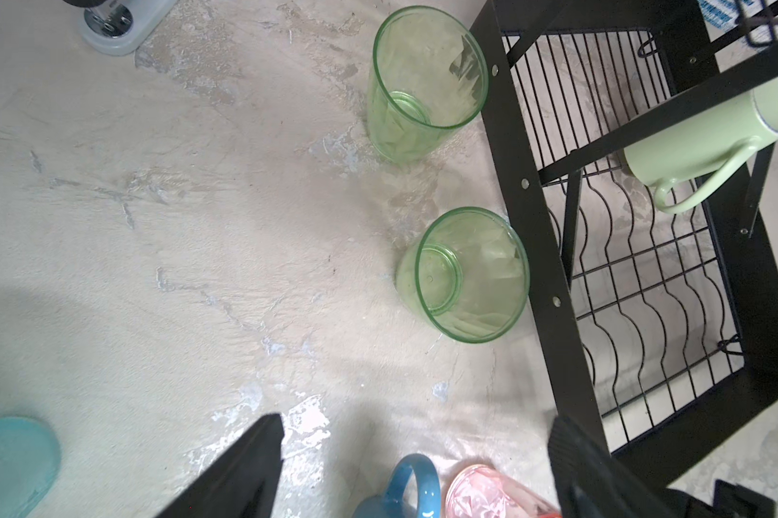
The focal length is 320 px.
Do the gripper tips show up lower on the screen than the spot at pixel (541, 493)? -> Nope.
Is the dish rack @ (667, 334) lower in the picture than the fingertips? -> Nope.
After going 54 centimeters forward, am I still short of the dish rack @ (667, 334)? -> Nope
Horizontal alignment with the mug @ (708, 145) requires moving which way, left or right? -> Right, that's it.
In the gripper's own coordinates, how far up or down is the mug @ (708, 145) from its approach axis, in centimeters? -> The TCP, moving up or down in gripper coordinates to center on the mug @ (708, 145), needs to go 3.7 centimeters up.
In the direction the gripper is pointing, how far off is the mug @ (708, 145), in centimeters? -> Something like 23.9 centimeters.
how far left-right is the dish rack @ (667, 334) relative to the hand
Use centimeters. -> Roughly 28.8 centimeters to the right for the dish rack @ (667, 334).
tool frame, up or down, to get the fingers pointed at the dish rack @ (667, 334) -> In the tool frame, the vertical direction toward the dish rack @ (667, 334) is down.
